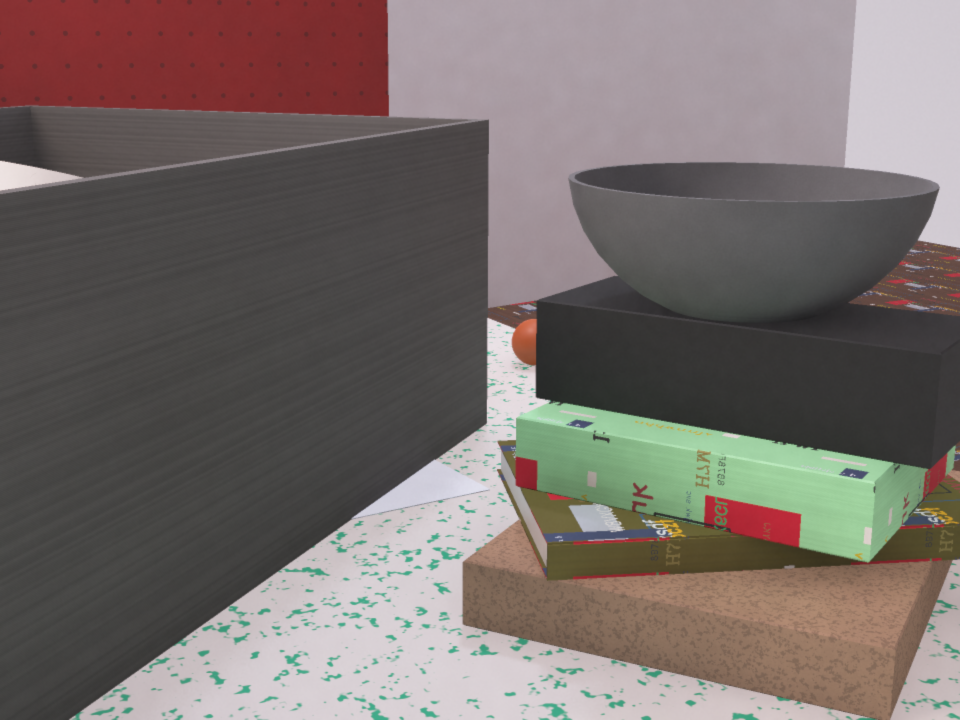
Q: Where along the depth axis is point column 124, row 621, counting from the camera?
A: 571 mm
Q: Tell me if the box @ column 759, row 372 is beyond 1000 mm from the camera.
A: nope
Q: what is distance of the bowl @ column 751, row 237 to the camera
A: 570 mm
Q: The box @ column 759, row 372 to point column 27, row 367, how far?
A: 328 mm
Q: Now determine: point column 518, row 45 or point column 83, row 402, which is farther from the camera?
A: point column 518, row 45
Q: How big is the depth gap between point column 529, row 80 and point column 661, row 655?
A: 3918 mm
